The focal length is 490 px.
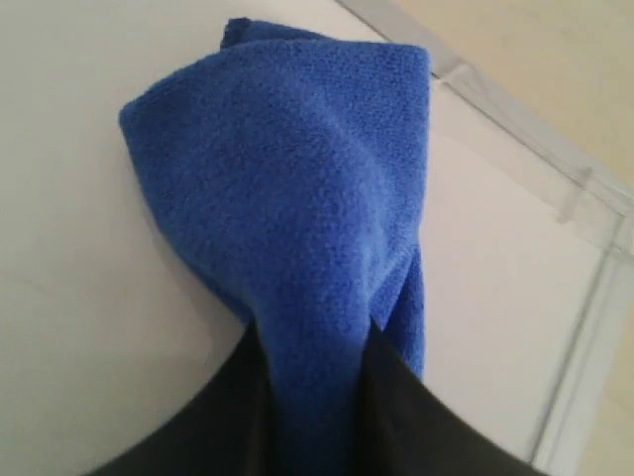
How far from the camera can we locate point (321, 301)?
9.5 centimetres

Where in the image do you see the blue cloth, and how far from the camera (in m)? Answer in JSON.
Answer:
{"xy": [298, 208], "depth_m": 0.105}

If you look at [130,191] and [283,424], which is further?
[130,191]

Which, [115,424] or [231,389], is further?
[115,424]

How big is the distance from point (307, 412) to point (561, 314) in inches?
4.60

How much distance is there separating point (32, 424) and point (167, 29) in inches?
4.71

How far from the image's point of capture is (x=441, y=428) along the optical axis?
7.8 cm

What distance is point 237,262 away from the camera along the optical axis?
10.8cm

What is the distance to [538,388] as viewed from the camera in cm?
15.8

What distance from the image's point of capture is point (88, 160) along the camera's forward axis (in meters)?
0.139

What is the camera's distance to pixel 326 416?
9.2 cm

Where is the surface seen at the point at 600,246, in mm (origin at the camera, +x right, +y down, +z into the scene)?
(107, 10, 185)

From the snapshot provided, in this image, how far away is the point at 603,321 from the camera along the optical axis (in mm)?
175

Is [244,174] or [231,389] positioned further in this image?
[244,174]

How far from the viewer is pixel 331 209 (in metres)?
0.105

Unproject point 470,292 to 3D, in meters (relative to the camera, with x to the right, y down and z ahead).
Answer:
(0.051, 0.024, 0.162)

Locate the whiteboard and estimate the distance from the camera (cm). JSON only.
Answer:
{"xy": [69, 198], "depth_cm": 13.4}

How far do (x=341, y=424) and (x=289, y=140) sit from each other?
6.0 centimetres

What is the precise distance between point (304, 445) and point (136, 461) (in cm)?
3.7
